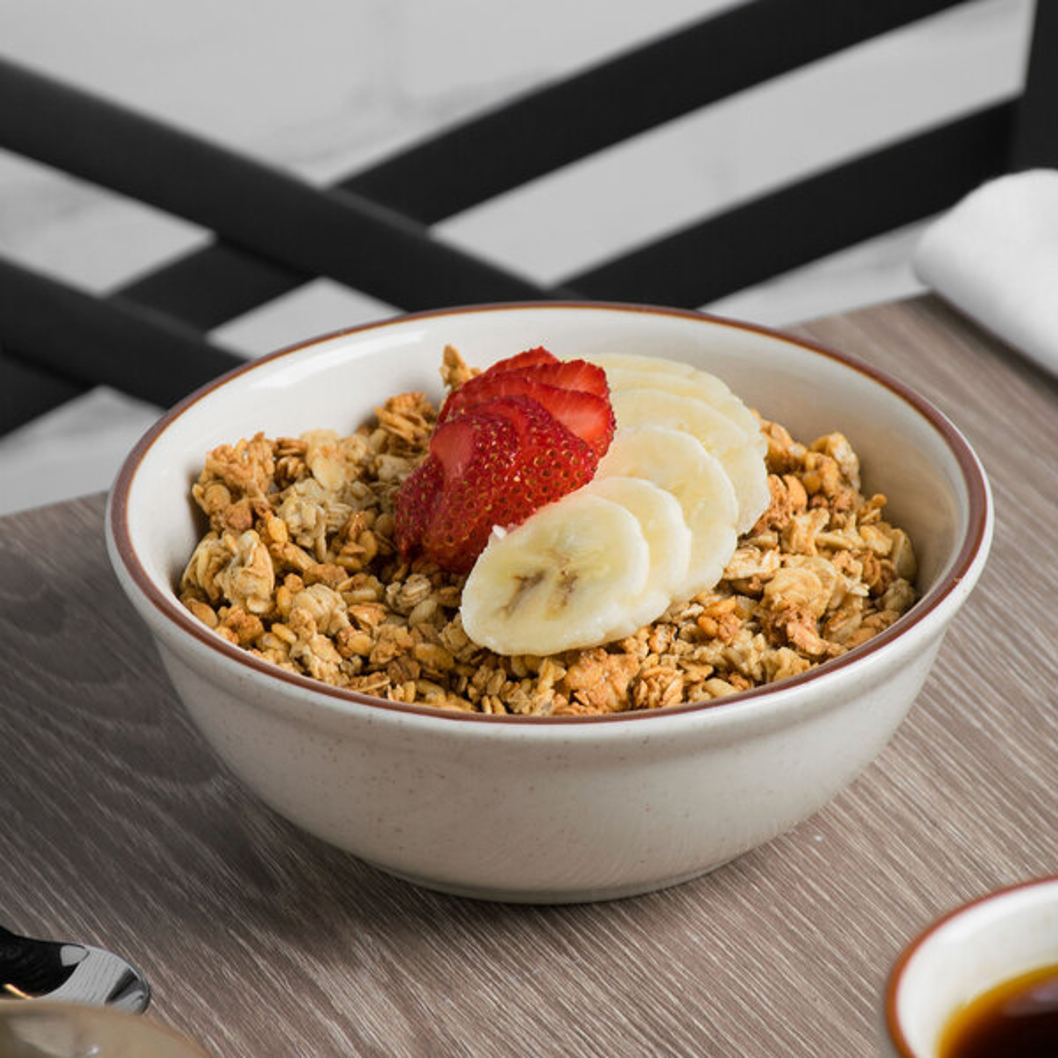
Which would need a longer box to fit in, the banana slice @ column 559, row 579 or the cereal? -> The cereal
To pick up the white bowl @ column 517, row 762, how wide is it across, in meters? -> Roughly 0.140 meters
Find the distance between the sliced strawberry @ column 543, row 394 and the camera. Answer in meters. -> Roughly 0.511 meters
